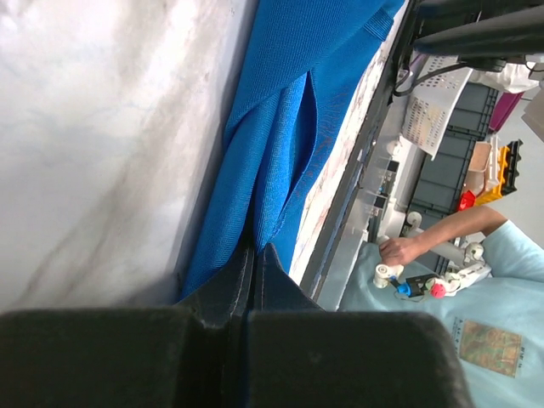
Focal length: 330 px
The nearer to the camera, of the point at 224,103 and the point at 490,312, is the point at 224,103.
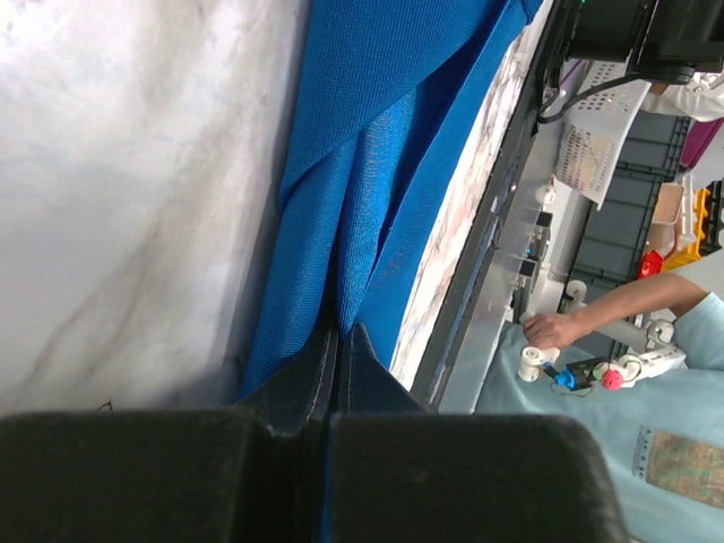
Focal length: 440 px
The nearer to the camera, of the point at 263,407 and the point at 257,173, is the point at 263,407.
